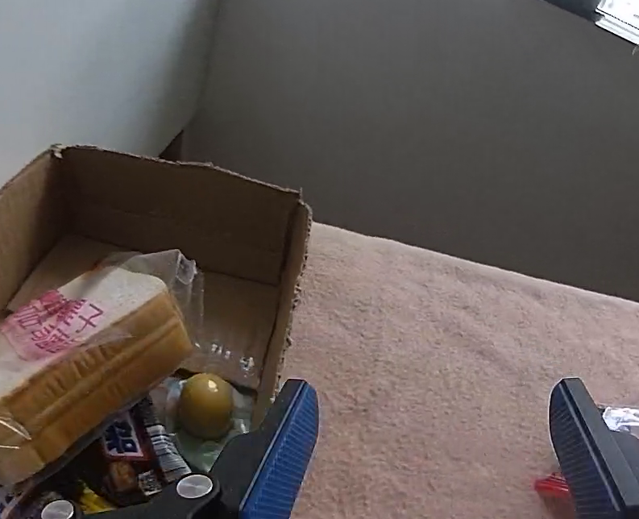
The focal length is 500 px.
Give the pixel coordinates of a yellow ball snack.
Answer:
(206, 404)

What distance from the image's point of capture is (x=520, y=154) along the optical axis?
74.6 centimetres

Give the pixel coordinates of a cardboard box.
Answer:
(293, 257)

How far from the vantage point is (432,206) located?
2.706 ft

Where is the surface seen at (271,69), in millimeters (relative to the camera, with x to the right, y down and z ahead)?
(-83, -287, 723)

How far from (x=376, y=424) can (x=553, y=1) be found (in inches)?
26.80

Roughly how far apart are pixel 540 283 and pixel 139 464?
314mm

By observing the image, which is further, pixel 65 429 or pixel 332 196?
pixel 332 196

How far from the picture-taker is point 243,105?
0.77 m

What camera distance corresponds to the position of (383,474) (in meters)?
0.22

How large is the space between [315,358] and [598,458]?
0.658 feet

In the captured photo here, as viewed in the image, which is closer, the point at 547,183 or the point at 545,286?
the point at 545,286

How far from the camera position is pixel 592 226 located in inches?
31.61

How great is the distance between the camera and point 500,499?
212 millimetres

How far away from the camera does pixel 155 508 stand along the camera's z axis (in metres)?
0.07

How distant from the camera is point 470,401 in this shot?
26.1 centimetres

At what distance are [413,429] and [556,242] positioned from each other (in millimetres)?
717

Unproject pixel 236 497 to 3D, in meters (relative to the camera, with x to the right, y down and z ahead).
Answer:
(-0.016, 0.040, 0.078)

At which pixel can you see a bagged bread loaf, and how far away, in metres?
(68, 362), 0.158 metres

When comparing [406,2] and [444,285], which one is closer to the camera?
[444,285]
